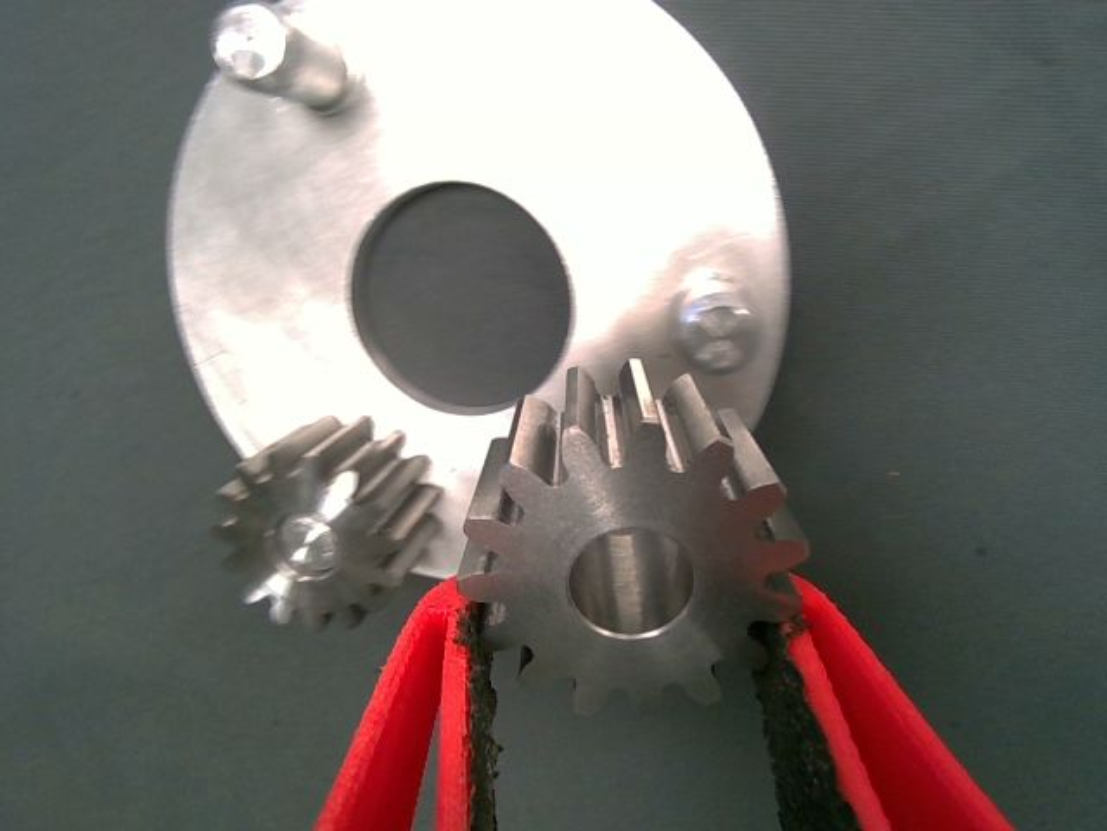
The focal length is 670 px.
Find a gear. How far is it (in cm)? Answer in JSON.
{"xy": [606, 523], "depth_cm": 7.7}
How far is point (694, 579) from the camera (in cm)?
7.9
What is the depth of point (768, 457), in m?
0.15
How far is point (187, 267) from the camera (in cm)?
15.0
